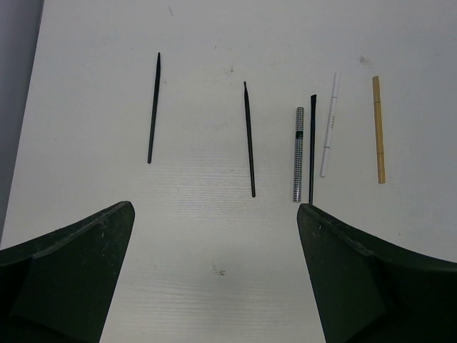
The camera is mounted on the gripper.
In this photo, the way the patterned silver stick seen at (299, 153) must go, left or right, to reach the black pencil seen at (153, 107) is left.
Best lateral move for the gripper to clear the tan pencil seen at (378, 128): left.
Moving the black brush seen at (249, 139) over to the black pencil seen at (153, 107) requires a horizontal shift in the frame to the left.
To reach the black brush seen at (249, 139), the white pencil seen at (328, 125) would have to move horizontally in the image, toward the left.
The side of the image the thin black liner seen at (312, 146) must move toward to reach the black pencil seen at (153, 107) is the left.
